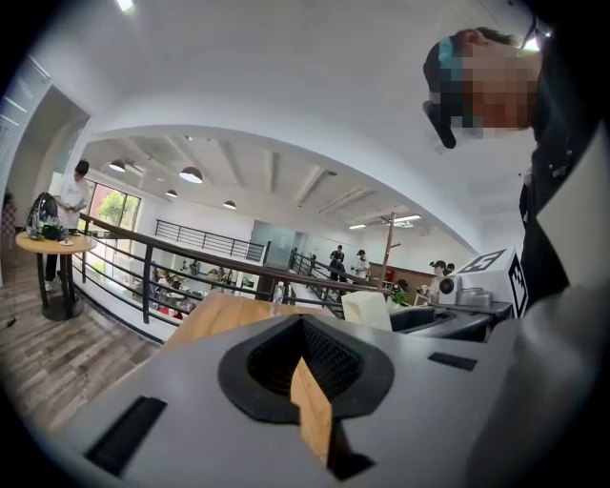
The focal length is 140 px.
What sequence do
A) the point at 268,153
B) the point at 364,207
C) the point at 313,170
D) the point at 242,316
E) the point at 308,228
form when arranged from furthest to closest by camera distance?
the point at 308,228 > the point at 364,207 > the point at 313,170 > the point at 268,153 > the point at 242,316

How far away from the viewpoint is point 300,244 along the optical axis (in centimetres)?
707.6

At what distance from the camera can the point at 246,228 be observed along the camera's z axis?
658.3cm

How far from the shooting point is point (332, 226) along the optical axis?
6.874m

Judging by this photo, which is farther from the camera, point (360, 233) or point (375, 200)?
point (360, 233)

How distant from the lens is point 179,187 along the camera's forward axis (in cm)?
531.6

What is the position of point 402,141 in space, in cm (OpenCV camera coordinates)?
(137.2, -141.8, 148.7)

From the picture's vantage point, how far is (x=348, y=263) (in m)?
6.910

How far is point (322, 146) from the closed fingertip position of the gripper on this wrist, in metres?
1.479

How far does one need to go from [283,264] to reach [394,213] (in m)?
6.274

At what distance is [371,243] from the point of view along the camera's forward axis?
20.665 feet

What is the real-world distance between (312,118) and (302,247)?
6.140m

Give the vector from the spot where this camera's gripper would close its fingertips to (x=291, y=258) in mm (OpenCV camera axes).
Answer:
(-564, 631, 6800)

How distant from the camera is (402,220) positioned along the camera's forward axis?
3.799m

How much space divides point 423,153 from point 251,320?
9.563 ft

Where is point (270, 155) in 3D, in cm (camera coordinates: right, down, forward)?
(-91.5, -251.3, 363.8)

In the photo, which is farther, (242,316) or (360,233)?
(360,233)

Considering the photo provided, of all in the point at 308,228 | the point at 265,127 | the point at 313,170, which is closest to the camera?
the point at 265,127

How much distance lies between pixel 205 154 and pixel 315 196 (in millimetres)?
4287

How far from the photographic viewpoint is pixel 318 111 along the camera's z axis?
122.8 centimetres

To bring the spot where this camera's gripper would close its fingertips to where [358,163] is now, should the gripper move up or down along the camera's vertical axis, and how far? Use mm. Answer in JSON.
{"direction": "up", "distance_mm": 873}

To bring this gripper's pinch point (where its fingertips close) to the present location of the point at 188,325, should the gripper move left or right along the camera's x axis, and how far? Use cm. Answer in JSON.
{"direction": "left", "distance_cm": 52.6}

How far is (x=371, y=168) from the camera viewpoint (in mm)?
1320

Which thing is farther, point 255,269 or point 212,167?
point 212,167

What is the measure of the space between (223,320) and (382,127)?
8.319 feet

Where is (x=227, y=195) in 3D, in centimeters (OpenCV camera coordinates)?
(-347.5, -225.9, 602.5)

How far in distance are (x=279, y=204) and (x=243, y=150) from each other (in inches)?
122.96
